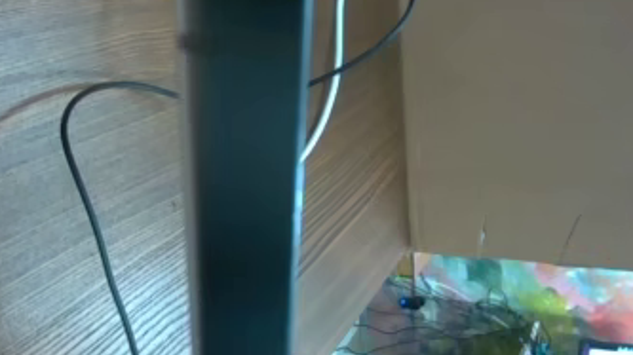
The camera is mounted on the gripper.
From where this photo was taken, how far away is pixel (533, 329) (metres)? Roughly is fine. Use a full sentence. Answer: Relative to the camera, pixel (533, 329) sits at a depth of 2.32 metres.
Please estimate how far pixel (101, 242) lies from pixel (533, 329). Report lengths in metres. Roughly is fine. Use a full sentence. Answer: The distance separating pixel (101, 242) and pixel (533, 329) is roughly 2.19 metres.
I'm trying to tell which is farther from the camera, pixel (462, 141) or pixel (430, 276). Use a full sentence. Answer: Given pixel (462, 141) and pixel (430, 276), the farther one from the lens is pixel (430, 276).
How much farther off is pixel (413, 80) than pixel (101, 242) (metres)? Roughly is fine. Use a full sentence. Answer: Depth-wise, pixel (413, 80) exceeds pixel (101, 242) by 0.48 metres.
